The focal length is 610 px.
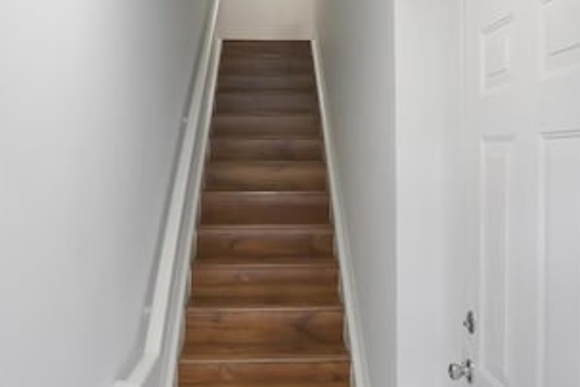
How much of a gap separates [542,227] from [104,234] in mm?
1056

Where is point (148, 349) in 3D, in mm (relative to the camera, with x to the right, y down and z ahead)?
(-433, 474, 1887)

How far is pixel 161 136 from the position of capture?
250 cm

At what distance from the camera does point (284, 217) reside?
3.58 metres

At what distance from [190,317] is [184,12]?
151 cm

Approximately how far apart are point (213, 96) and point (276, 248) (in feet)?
4.06

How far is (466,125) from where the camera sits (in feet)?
5.40

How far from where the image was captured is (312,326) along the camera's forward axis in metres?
2.96

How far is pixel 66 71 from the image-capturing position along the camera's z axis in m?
1.24

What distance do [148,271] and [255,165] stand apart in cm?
164

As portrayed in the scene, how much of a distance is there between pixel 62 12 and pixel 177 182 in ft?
5.10

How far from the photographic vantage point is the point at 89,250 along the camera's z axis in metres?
1.44

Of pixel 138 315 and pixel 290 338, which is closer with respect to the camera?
pixel 138 315

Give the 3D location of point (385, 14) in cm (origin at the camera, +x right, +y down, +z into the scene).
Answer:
(32, -60, 200)

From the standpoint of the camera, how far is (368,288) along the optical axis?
253cm

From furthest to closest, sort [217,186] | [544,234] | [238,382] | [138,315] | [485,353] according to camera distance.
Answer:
[217,186] > [238,382] > [138,315] > [485,353] > [544,234]

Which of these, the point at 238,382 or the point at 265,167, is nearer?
the point at 238,382

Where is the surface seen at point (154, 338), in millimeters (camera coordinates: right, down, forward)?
(-422, 445, 1914)

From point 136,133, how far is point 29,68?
3.11ft

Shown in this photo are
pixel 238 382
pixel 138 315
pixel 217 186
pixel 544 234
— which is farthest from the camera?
pixel 217 186

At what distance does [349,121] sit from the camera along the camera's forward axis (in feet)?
9.83

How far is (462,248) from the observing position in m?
1.71

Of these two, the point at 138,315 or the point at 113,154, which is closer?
the point at 113,154
